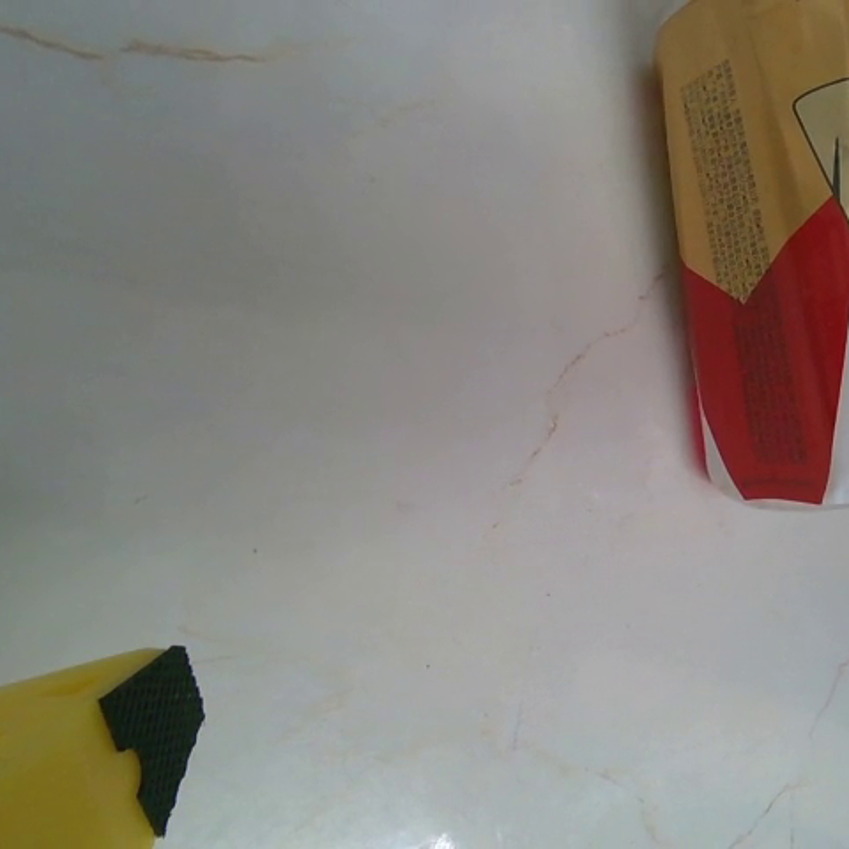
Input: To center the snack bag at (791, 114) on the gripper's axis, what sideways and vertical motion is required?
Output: right: 6.4cm and up: 6.7cm
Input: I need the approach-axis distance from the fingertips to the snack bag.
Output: 11.7cm
